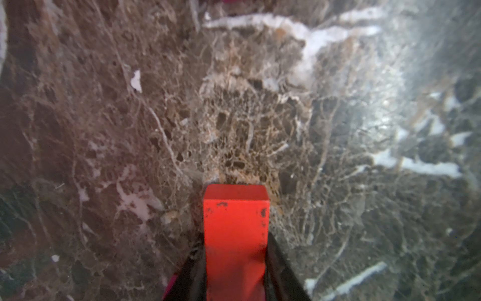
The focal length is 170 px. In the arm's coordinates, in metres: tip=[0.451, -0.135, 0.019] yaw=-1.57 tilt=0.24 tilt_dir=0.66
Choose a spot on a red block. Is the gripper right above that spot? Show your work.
Red block: pixel (236, 218)
Spot straight below the gripper: (236, 241)
Error right in the image ≈ 0.002 m
Error up in the image ≈ 0.024 m
Image right, in the arm's axes = (cos(yaw), sin(yaw)) = (cos(-1.57), sin(-1.57)) = (0.001, -1.000)
Image up, in the arm's axes = (-sin(yaw), cos(yaw)) = (1.000, 0.001)
Move = error right × image right + error up × image up = 0.002 × (0.001, -1.000) + 0.024 × (1.000, 0.001) = (0.024, -0.002) m
New position = tip + move = (0.451, -0.135) + (0.024, -0.002) = (0.475, -0.137) m
Length of the move = √(0.024² + (-0.002)²) = 0.024 m
Lined up (within 0.02 m)? 0.024 ≥ 0.02, so no
